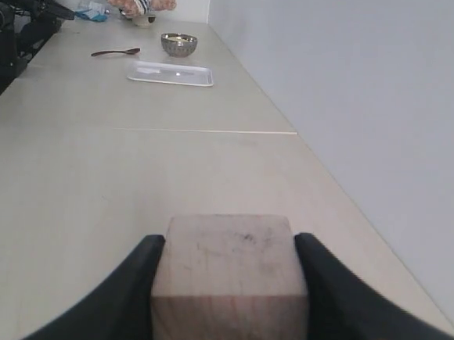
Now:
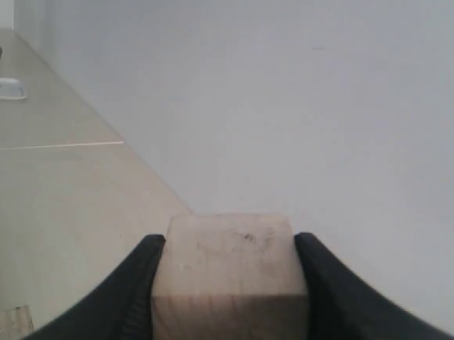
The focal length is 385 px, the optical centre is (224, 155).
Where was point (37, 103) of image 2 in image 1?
[221, 91]
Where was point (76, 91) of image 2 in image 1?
[256, 80]
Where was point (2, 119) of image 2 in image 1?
[193, 103]
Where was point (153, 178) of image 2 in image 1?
[325, 175]
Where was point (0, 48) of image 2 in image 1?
[196, 40]
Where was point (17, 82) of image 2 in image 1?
[207, 70]
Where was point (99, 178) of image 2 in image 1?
[270, 167]
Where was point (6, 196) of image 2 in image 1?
[190, 173]
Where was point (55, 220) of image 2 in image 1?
[228, 201]
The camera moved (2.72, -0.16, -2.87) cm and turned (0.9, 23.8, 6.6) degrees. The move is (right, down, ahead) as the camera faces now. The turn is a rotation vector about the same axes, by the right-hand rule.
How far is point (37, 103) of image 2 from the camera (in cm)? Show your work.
Match in image 1: (221, 91)
Lens distortion: small
With the camera's turn undone = (221, 91) rotated by (-0.9, -23.8, -6.6) degrees = (43, 102)
Shift in x = 43 − 37 = 6 px, too small to triangulate
Depth by eye ≈ 107.3 cm
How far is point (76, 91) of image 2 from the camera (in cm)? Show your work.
Match in image 1: (256, 80)
Lens distortion: small
With the camera's turn undone = (256, 80) rotated by (-0.9, -23.8, -6.6) degrees = (82, 88)
Shift in x = 82 − 76 = 6 px, too small to triangulate
Depth by eye ≈ 120.0 cm
